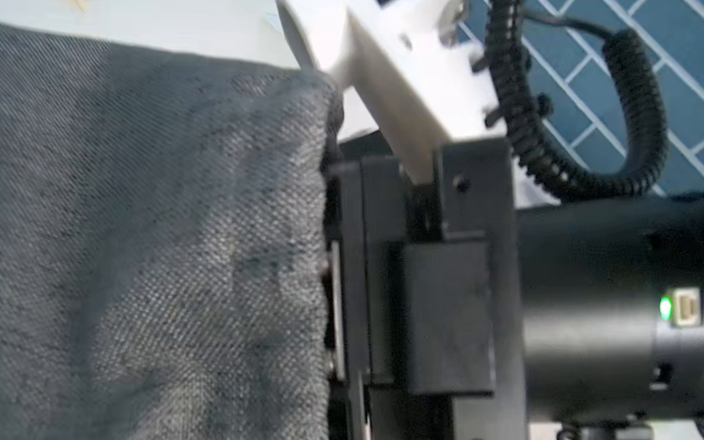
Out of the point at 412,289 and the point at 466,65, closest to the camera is the point at 412,289.
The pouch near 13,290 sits 9.1 centimetres from the camera.
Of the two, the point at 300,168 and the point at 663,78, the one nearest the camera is the point at 300,168.
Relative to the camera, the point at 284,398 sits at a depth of 8.1 centimetres.
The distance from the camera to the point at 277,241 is 8.8 centimetres.
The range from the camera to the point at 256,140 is 9.5 centimetres.
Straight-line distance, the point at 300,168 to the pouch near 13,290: 7.3 centimetres.
